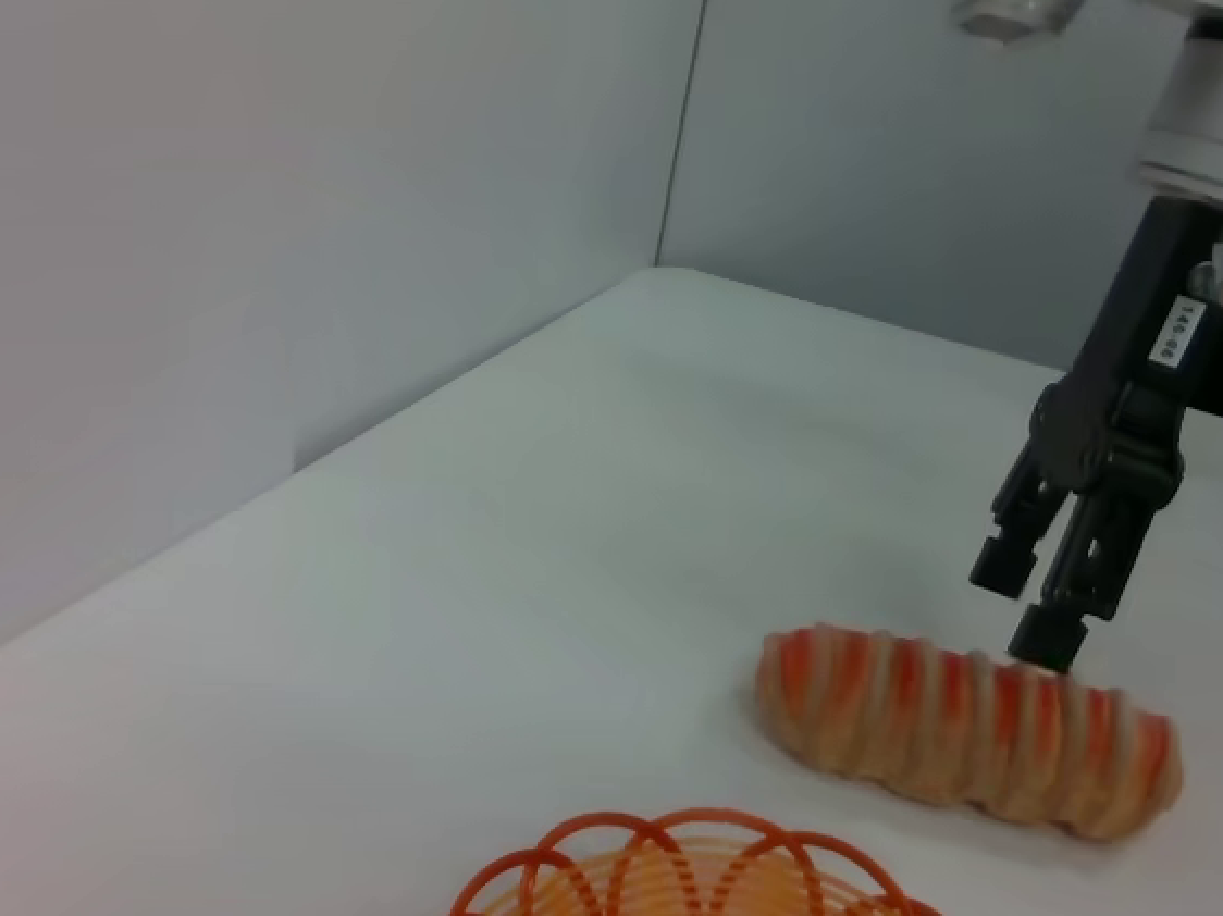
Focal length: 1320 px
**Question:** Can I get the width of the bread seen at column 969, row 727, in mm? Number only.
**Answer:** 52

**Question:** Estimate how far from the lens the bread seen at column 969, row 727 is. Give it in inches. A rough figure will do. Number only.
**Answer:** 17

